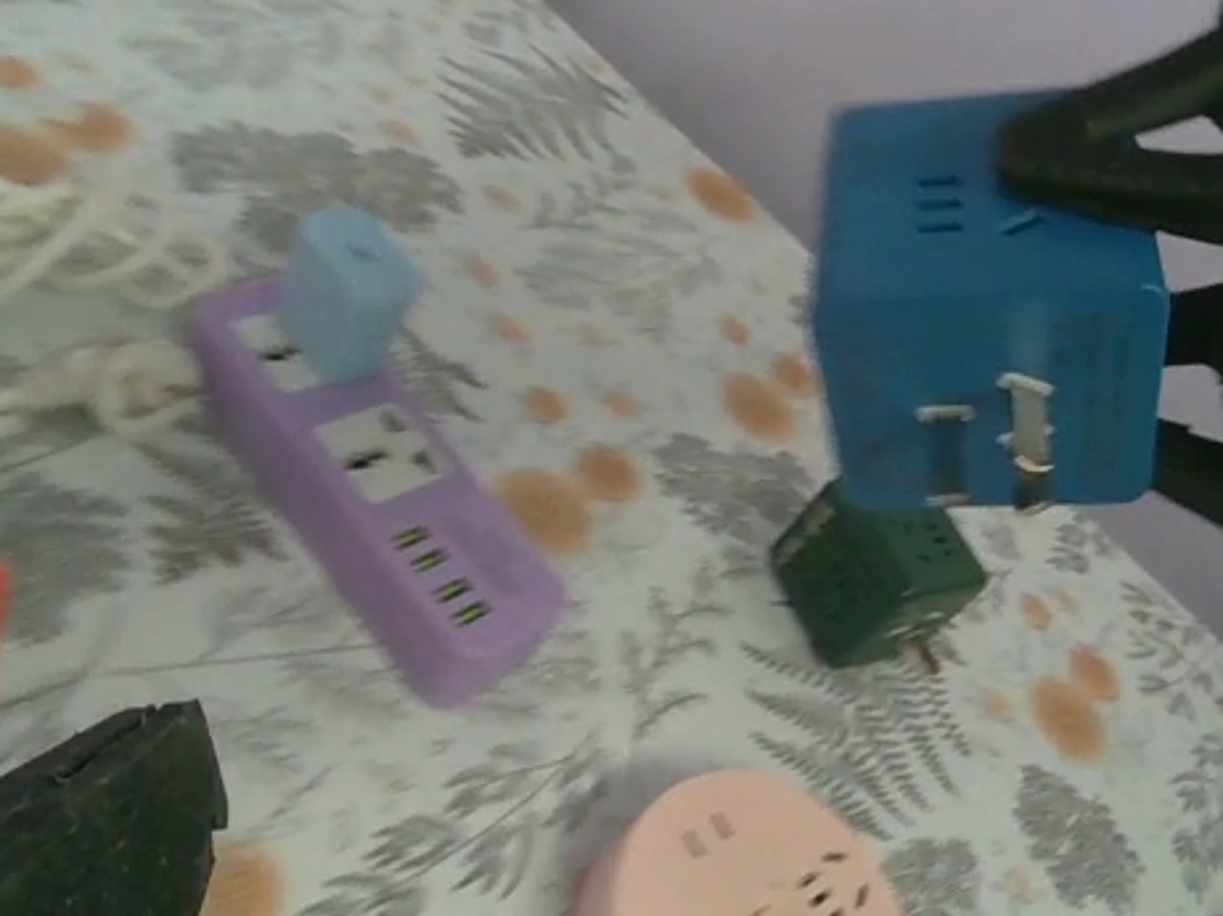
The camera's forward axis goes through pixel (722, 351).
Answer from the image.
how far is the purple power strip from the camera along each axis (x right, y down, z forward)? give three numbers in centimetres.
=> (-9.0, 6.6, 35.7)
